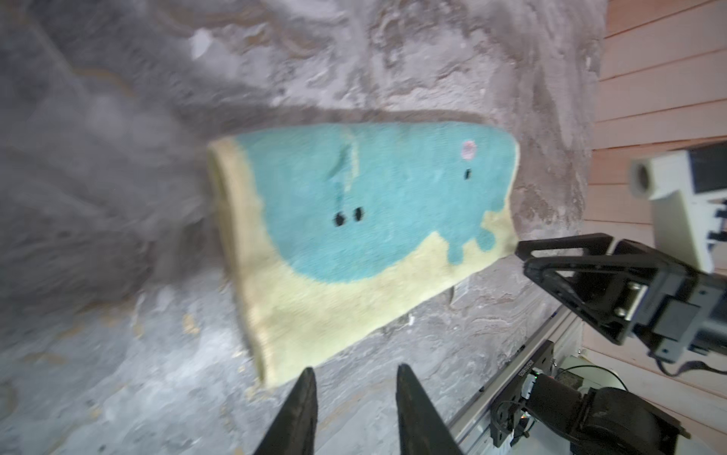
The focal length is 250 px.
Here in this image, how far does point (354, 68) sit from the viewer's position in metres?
0.163

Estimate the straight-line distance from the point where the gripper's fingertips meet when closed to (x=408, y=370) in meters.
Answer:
0.020

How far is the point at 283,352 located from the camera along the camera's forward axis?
0.137 m

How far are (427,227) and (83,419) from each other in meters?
0.210

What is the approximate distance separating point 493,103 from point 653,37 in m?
0.441

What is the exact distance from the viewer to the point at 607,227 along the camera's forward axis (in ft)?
1.732

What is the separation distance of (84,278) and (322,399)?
0.150 m

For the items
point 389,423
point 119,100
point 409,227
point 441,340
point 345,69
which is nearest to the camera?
point 119,100

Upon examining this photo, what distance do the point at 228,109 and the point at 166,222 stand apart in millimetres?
59

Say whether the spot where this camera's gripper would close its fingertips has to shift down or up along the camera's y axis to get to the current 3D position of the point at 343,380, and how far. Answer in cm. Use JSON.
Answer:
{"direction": "down", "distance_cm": 5.2}

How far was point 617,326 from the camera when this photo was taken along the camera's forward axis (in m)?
0.203

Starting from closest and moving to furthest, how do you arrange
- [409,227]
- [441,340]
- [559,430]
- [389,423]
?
1. [409,227]
2. [389,423]
3. [441,340]
4. [559,430]

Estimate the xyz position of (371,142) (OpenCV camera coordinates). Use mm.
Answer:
(9, -51, 151)

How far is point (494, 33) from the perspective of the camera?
24.6 centimetres

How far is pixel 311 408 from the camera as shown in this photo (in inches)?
3.15

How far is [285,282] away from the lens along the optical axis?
136mm

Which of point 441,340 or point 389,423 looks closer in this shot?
point 389,423

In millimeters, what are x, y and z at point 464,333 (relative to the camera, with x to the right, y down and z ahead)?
(121, 104, 285)

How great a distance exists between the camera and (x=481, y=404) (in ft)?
1.095

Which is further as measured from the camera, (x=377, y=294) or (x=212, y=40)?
(x=377, y=294)

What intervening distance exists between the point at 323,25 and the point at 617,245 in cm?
30.0

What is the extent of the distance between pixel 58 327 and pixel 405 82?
0.227 meters

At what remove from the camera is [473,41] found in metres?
0.229

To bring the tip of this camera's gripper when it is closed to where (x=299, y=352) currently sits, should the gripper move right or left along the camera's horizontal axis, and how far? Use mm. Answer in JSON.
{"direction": "left", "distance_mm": 31}

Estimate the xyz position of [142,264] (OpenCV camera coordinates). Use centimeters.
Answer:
(-9.7, 1.3, 11.5)

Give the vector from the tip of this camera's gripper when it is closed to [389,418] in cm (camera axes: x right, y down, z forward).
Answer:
(3.0, 10.4, 13.4)
